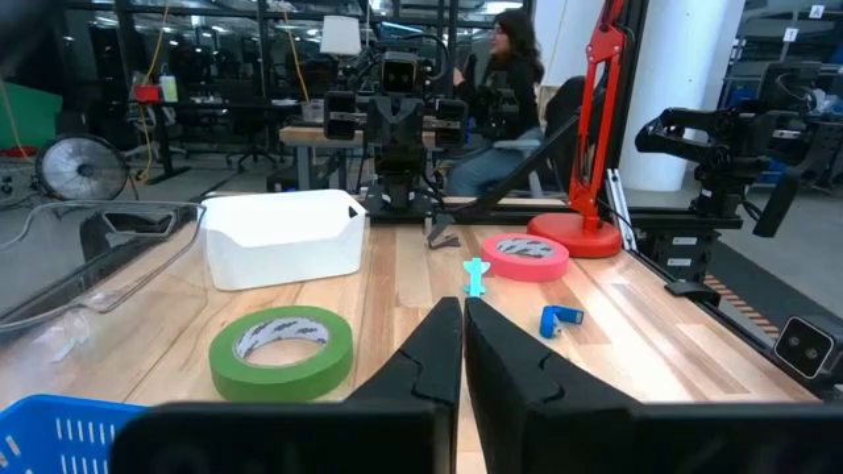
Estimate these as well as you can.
With pixel x increasing to the right, is the green tape roll at (246, 382)'s x-coordinate minus the image centre's x positive or negative?
negative
Swiping the green tape roll at (246, 382) toward the gripper: right or left, from the camera's view?
right
